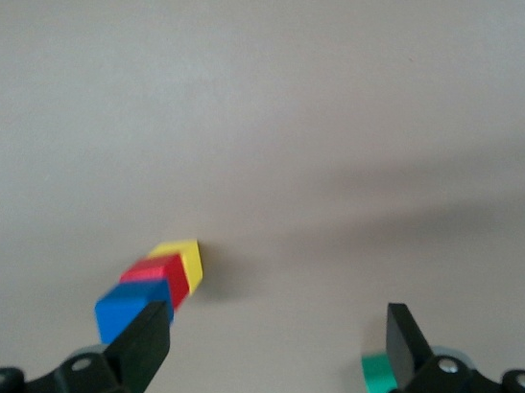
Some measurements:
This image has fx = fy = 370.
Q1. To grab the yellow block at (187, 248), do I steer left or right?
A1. left

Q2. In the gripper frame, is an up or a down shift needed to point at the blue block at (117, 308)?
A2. down

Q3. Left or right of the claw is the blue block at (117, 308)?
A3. left

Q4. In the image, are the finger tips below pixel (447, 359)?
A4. no

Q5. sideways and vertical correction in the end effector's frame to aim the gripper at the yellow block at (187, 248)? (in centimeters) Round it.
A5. left 13, down 6

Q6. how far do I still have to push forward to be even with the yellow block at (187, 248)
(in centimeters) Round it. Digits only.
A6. 28

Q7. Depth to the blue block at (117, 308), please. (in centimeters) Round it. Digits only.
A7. 33

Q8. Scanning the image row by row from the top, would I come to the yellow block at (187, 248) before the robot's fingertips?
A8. yes

